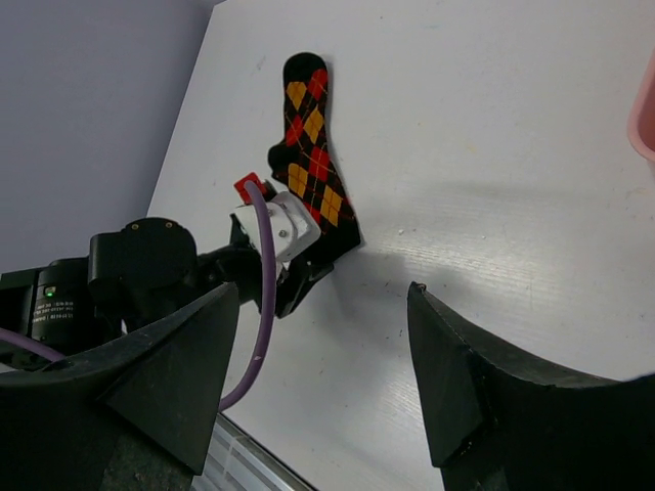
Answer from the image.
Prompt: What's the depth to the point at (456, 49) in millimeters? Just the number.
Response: 429

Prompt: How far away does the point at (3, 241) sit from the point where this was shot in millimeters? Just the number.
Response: 696

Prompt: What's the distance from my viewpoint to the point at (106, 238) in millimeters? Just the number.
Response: 267

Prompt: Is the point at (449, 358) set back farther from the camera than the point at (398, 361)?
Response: no

